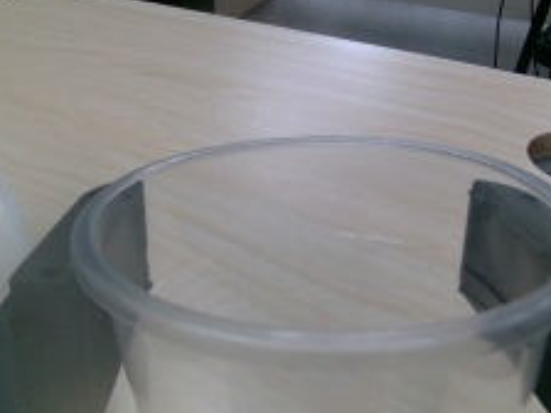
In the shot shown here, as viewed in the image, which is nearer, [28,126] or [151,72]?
[28,126]

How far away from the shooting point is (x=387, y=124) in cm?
33.5

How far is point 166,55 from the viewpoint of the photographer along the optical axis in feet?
1.39

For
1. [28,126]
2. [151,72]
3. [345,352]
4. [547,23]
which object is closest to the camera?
[345,352]

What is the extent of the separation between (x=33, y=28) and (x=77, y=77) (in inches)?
4.86

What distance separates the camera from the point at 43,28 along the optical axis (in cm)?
47.7

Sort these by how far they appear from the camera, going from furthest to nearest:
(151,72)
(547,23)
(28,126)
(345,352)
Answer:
(547,23) > (151,72) > (28,126) > (345,352)

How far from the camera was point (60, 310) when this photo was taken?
71 mm

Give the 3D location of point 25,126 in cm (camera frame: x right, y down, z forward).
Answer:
(-16.9, -5.4, 35.4)

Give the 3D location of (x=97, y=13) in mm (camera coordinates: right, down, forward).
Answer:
(-170, -184, 497)

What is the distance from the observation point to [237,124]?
1.125 feet

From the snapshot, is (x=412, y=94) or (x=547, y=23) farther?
(x=547, y=23)

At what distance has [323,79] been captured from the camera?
382 millimetres

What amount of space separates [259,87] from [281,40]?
2.97 inches

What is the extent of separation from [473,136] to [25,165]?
272mm

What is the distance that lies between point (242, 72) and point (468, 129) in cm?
16.6

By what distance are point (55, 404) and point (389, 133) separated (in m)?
0.28

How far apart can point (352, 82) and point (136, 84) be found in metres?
0.16

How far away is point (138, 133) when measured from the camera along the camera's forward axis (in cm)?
34.0

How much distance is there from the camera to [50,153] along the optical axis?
330 mm

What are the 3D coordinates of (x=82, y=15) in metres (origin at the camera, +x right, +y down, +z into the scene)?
(-0.183, -0.180, 0.492)

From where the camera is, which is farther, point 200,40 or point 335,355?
point 200,40

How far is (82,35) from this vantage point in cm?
46.0
